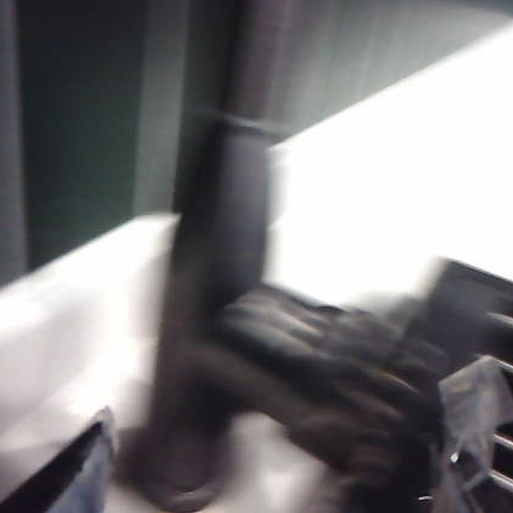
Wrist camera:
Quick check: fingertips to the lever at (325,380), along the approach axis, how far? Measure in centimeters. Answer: 4
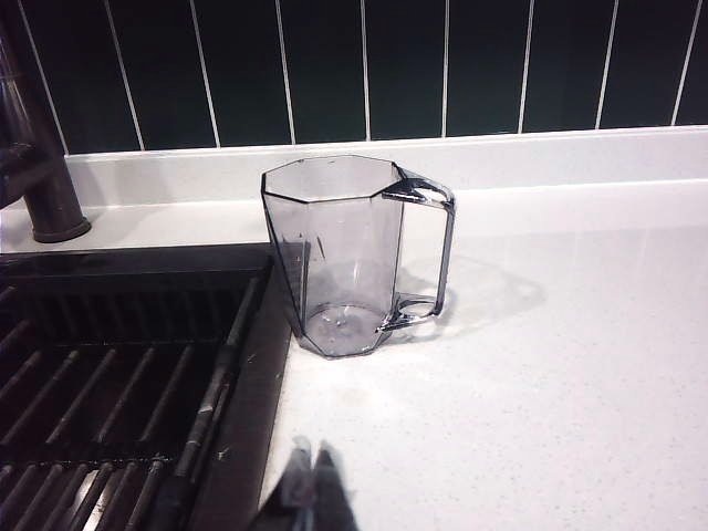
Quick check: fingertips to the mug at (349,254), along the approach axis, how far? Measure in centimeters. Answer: 17
